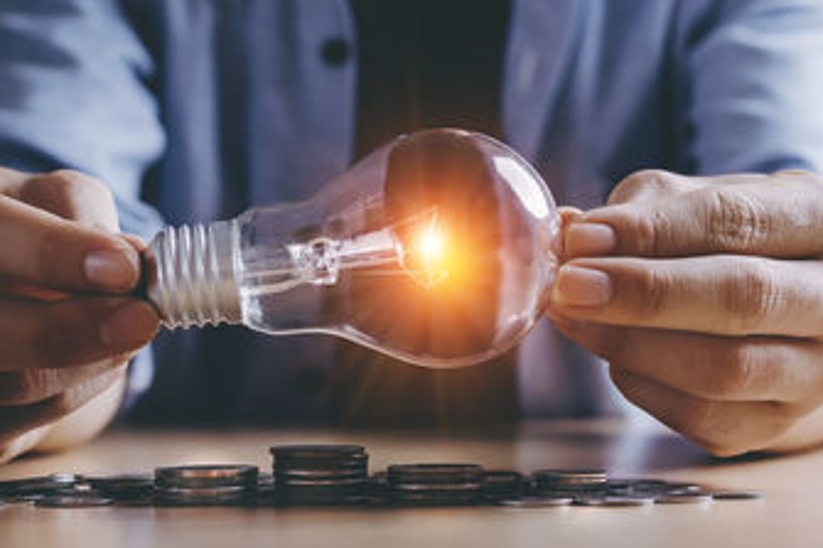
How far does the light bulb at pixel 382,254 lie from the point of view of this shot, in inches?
20.3 in.
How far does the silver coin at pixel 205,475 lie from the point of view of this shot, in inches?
19.7 in.
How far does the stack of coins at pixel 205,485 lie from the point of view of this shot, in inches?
19.7 in.
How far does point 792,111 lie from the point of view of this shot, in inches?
29.1 in.
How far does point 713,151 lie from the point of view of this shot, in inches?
29.9 in.
